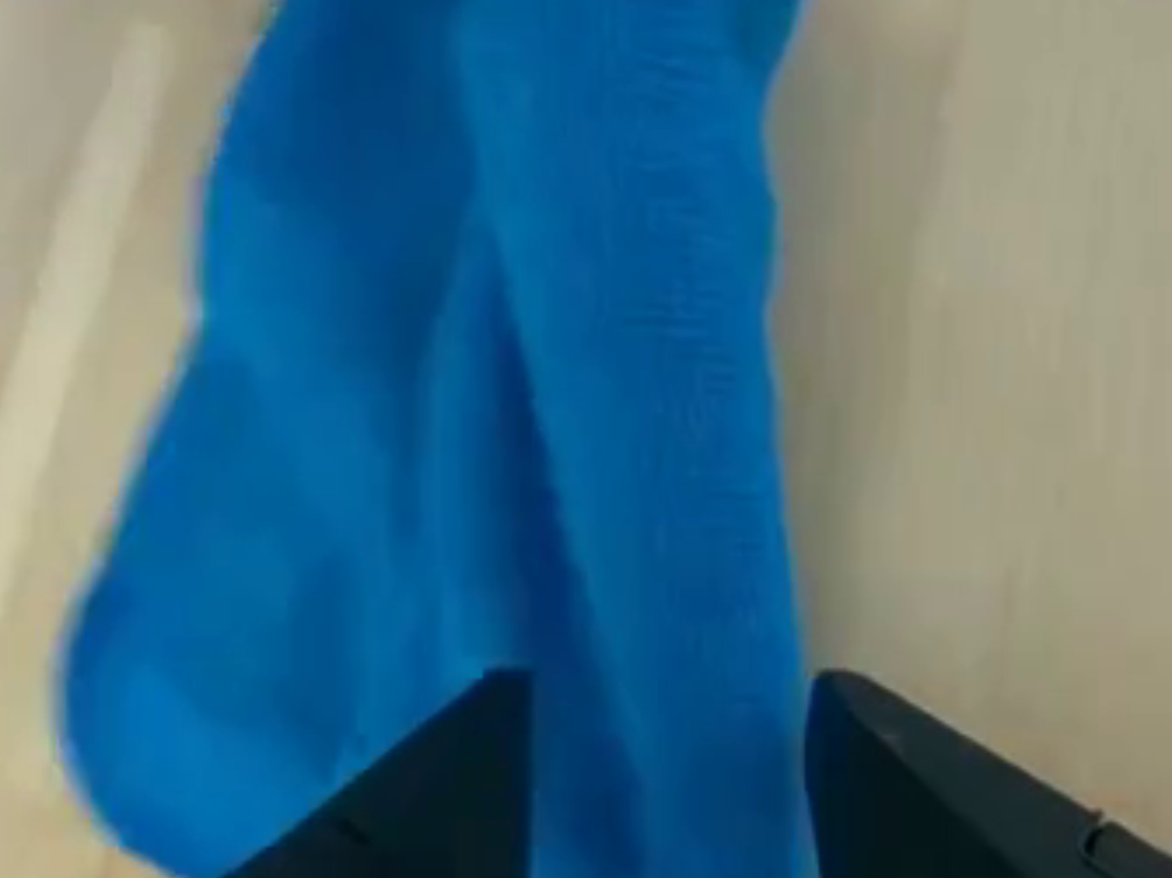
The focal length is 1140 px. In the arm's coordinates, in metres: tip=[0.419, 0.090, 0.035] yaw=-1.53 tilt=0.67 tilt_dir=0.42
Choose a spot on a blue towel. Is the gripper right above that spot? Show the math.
Blue towel: pixel (453, 491)
Where the gripper would land: (697, 741)
Gap right in the picture: about -0.026 m
Gap up in the picture: about 0.029 m
Picture right, in the arm's axes = (cos(yaw), sin(yaw)) = (cos(-1.53), sin(-1.53)) = (0.041, -0.999)
Picture up, in the arm's axes = (-sin(yaw), cos(yaw)) = (0.999, 0.041)
Move = gap right * picture right + gap up * picture up = -0.026 * (0.041, -0.999) + 0.029 * (0.999, 0.041) = (0.028, 0.027) m
New position = tip + move = (0.419, 0.090) + (0.028, 0.027) = (0.447, 0.117) m
Distance to move = sqrt(0.028^2 + 0.027^2) = 0.039 m
Lined up (within 0.02 m)? 0.039 >= 0.02, so no
